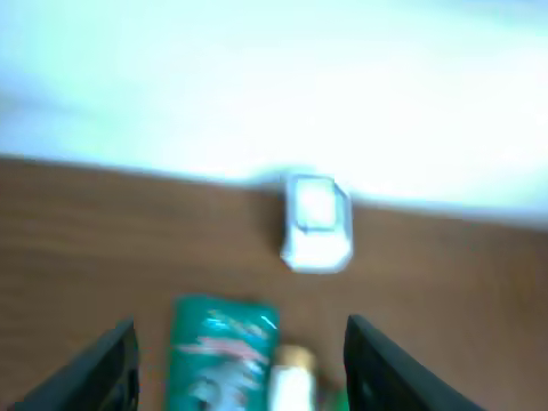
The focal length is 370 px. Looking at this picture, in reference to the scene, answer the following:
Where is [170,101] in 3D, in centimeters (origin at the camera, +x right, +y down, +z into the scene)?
(-13.6, -13.7, 47.8)

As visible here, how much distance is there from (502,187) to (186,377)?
61.5 cm

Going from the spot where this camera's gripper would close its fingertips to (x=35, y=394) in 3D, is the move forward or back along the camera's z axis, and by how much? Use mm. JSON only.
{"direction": "back", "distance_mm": 38}

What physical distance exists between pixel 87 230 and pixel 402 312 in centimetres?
50.6

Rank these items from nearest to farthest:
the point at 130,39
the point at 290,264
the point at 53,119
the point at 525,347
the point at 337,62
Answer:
the point at 130,39, the point at 337,62, the point at 53,119, the point at 290,264, the point at 525,347

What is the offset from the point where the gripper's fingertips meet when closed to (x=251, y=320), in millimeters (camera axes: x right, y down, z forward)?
(-22, 123, 412)

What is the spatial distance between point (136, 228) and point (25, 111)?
22.2 cm

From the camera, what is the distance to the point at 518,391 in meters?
0.590

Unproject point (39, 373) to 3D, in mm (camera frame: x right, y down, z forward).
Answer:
(-286, 206, 426)

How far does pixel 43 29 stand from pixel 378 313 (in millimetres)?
587

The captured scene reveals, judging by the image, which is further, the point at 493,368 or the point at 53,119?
the point at 493,368

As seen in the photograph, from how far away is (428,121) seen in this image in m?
0.534

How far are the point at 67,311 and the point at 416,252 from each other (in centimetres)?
56.3

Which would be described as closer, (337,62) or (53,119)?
(337,62)

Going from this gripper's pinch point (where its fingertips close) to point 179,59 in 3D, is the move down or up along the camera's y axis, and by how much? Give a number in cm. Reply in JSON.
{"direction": "up", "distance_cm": 20.4}

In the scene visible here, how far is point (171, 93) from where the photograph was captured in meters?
0.467

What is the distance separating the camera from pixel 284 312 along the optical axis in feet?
1.814

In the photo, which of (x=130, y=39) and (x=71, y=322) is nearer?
(x=130, y=39)

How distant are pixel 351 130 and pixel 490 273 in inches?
15.37

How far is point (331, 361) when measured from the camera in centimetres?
53.5

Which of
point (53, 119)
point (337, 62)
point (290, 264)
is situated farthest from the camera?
point (290, 264)

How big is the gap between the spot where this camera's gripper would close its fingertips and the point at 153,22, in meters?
0.386

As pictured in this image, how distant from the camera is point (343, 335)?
0.559m

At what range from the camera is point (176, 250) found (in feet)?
1.821

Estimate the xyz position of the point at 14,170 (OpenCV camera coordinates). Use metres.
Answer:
(-0.408, -0.055, 0.547)

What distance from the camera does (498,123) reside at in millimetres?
543

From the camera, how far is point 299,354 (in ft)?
1.581
